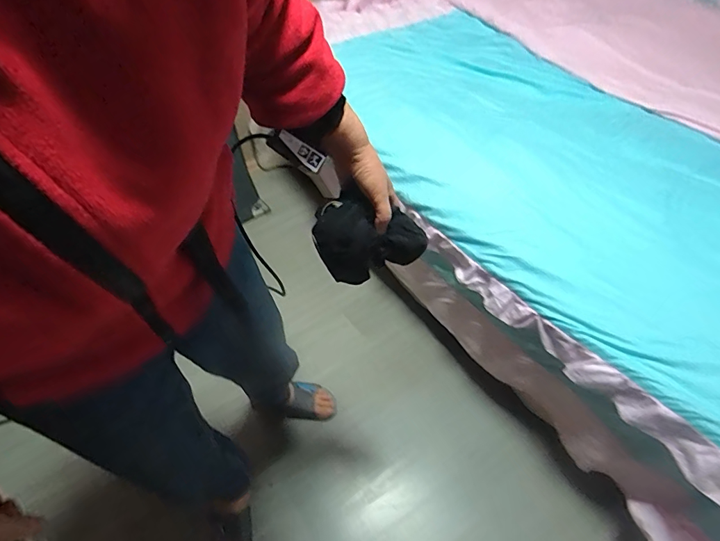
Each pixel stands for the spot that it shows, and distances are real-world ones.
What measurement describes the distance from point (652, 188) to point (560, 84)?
18.44 inches

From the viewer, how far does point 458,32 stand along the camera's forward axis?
150.8cm

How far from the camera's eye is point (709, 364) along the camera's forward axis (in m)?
0.705

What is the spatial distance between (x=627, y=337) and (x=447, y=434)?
0.613 metres

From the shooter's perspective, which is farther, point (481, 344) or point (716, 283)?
point (481, 344)

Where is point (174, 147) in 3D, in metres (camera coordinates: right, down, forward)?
(-0.093, -0.061, 0.209)

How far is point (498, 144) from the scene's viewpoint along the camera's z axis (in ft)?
3.687

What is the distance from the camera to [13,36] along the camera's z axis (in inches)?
6.22

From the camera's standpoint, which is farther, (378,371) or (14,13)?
(378,371)

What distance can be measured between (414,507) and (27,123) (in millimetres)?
1184

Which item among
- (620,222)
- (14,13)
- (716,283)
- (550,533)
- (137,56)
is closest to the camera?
(14,13)

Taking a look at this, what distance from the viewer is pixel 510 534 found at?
1.048 m

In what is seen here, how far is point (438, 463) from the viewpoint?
3.825 ft

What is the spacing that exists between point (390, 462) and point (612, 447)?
54.2 cm

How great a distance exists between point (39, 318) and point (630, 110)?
4.659 feet

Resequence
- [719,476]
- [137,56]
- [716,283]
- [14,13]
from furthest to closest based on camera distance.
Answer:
[716,283], [719,476], [137,56], [14,13]

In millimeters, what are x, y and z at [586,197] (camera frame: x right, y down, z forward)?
(506, -162, 967)

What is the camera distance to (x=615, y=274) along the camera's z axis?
0.846 metres

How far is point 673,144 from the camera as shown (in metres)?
1.092

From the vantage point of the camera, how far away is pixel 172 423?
0.610m

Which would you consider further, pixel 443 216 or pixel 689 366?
pixel 443 216

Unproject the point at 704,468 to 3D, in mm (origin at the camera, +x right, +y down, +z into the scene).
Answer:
(554, 320, 679)

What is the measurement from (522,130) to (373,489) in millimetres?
1024
